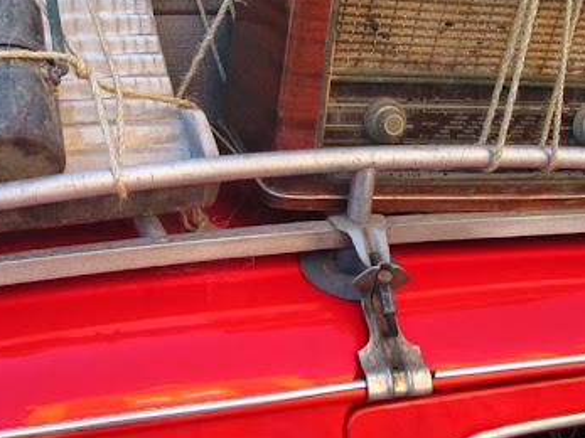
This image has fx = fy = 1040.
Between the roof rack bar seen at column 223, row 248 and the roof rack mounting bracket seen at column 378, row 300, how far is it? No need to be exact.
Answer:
Roughly 157 mm
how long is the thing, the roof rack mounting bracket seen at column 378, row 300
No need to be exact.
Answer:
Roughly 212 mm
